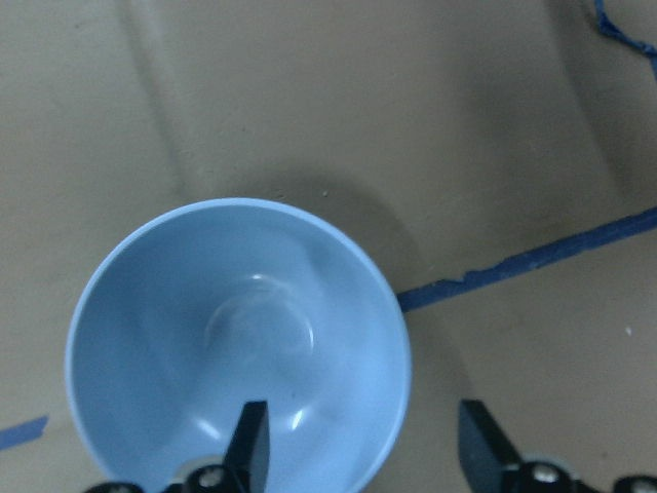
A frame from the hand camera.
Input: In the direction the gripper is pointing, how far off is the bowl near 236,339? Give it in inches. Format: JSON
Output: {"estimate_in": 3}
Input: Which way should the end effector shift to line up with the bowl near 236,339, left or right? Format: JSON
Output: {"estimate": "left"}
